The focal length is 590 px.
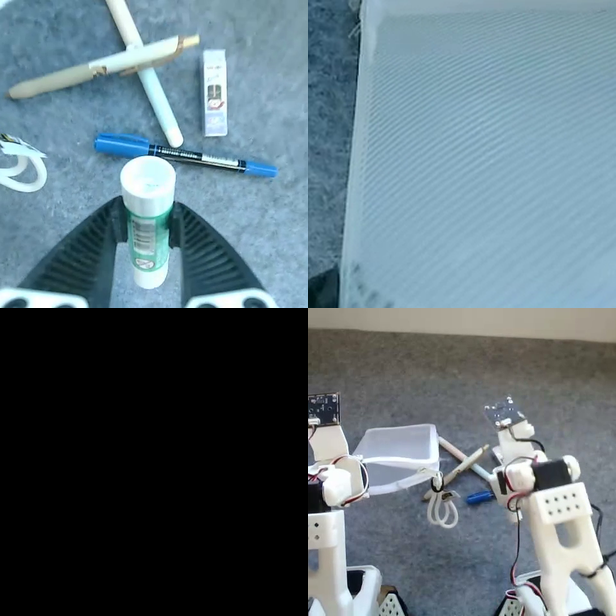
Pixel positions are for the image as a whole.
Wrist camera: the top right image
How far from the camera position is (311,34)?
0.245 meters

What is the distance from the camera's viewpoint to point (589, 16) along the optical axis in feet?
0.842

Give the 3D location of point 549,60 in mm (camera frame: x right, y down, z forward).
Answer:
(33, -37, 245)

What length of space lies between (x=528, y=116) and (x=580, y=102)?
0.070ft

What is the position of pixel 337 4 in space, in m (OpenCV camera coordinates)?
(-0.053, -0.063, 0.249)

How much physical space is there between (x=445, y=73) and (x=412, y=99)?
18mm

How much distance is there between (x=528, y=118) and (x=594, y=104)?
27mm

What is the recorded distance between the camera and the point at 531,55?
0.245 m

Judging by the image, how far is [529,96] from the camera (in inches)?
9.40

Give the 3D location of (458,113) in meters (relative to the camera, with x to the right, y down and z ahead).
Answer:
(-0.002, -0.015, 0.230)

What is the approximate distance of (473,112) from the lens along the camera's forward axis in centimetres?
23.1

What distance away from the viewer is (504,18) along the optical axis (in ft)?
0.820

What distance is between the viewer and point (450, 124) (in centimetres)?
22.7

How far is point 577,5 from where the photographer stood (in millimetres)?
256

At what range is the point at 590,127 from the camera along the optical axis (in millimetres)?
238
